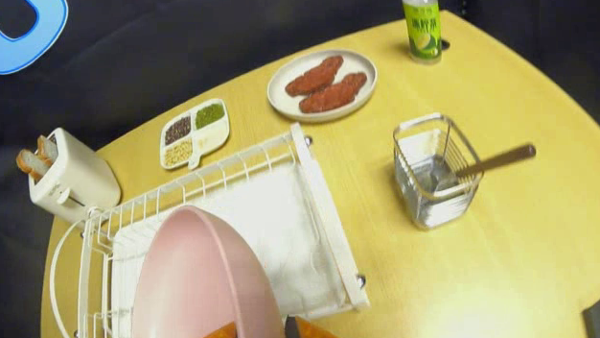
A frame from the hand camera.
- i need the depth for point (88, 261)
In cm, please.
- 40.1 cm, roughly.
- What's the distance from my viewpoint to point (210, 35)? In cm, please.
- Looks like 65.0 cm.
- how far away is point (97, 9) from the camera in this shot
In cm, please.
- 49.0 cm.
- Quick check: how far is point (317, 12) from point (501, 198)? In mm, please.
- Just about 627 mm.
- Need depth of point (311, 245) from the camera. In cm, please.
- 38.7 cm, roughly.
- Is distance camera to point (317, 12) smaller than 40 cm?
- no
